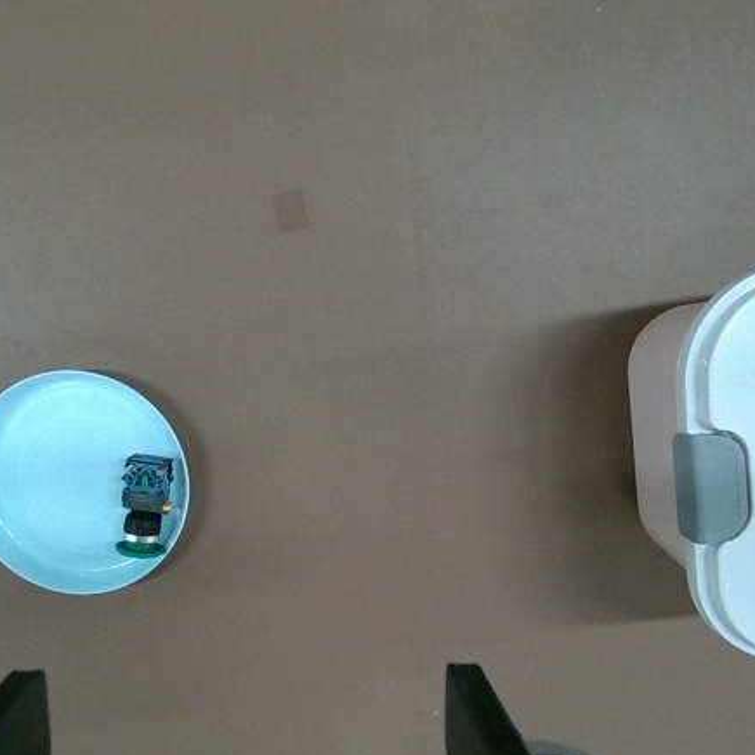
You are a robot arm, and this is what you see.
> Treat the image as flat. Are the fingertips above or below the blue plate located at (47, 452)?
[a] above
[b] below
b
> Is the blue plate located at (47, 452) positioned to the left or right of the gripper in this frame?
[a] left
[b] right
a
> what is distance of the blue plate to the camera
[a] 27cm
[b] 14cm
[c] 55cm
c
